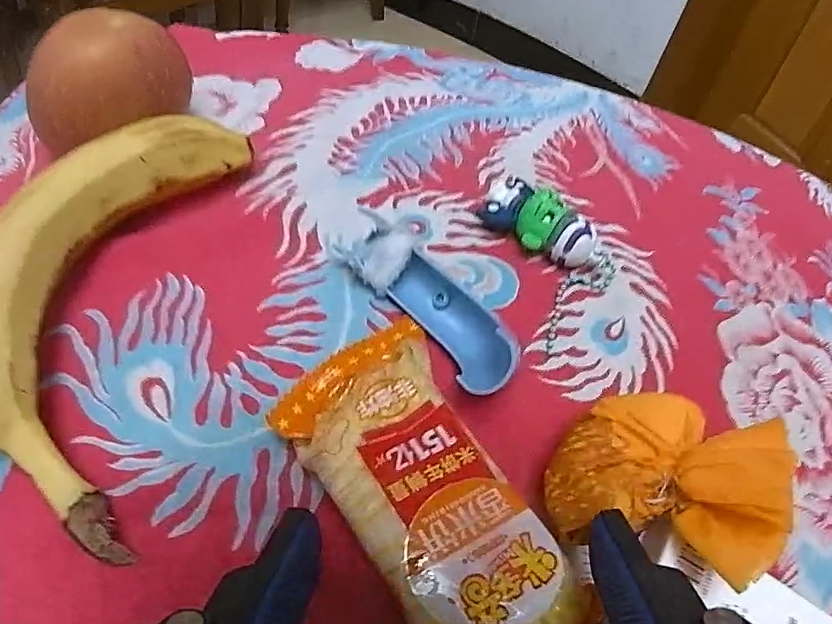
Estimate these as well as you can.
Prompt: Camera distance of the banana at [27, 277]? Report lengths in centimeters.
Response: 11.5 cm

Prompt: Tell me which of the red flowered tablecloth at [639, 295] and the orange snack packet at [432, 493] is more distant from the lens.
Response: the red flowered tablecloth

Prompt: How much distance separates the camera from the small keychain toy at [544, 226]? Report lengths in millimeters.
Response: 182 mm

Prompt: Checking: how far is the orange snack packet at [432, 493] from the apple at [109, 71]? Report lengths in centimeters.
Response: 18.9 cm

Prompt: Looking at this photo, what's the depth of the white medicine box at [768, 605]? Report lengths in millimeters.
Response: 119 mm

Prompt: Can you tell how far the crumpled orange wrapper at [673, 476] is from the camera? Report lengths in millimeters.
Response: 128 mm

